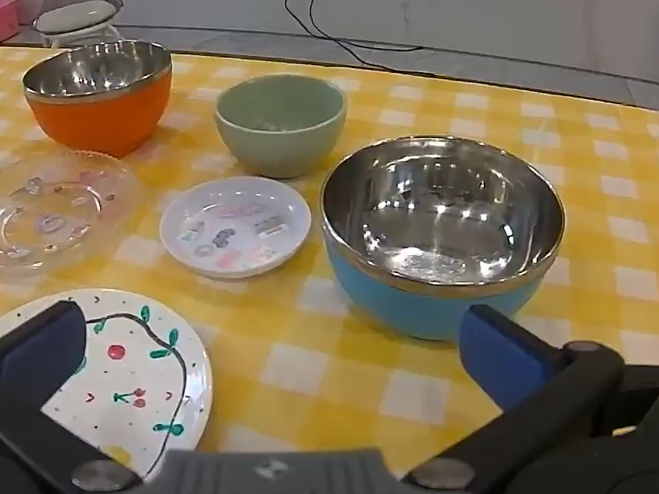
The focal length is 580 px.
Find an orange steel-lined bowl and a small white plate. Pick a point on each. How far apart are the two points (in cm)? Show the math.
Orange steel-lined bowl: at (100, 97), depth ≈ 40.3 cm
Small white plate: at (238, 226), depth ≈ 37.6 cm
Difference across the image ≈ 13.5 cm
Depth difference = 40.3 - 37.6 = 2.7 cm
Straight-line distance = √(difference across the image² + depth difference²) = √(13.5² + 2.7²) = 13.8 cm
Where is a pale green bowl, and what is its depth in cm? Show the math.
Position in the image: (273, 139)
Edges: (217, 126), (342, 126)
Span in the image = 342 - 217 = 125 px
Actual span ≈ 8.5 cm
Distance = focal length · actual span / span in the image = 580 · 8.5 / 125 = 39.4 cm
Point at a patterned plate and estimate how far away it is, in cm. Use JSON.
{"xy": [135, 398], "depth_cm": 26.4}
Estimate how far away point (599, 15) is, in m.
1.42
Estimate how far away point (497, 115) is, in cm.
49.0
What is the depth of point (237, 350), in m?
0.29
